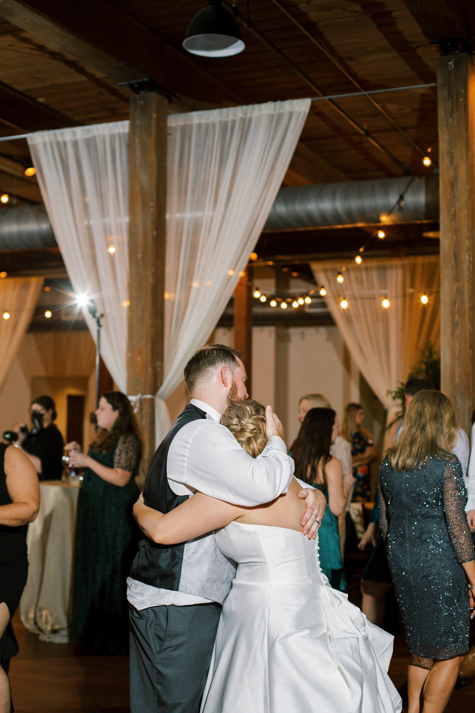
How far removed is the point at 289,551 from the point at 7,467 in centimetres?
131

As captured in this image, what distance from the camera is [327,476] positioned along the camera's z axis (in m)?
3.84

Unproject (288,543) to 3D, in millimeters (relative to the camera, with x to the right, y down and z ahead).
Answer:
(140, 518, 2020)

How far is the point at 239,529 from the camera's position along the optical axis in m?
2.00

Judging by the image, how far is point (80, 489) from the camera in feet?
15.1

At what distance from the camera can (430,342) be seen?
7680 mm

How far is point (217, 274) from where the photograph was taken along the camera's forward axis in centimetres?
495

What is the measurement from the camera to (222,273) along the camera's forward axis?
4.93 meters

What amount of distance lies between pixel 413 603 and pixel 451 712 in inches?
36.5

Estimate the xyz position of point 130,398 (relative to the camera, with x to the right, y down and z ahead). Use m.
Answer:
(-0.72, 0.28, 4.91)

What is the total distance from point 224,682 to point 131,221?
11.9ft

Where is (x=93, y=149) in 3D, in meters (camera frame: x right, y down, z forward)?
(-1.03, -1.48, 5.24)

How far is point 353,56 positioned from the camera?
5.31 metres

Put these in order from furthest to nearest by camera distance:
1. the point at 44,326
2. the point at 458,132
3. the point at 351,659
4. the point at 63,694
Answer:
1. the point at 44,326
2. the point at 458,132
3. the point at 63,694
4. the point at 351,659

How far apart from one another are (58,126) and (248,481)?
5.85 m

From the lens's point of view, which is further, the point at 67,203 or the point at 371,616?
the point at 67,203

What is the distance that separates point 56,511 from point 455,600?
2.80 m

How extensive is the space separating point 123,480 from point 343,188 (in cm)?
352

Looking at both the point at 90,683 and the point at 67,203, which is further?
the point at 67,203

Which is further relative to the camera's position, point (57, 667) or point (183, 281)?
point (183, 281)

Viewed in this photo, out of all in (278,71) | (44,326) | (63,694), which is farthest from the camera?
(44,326)

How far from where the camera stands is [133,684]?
2.07 meters

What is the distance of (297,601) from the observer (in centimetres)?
200
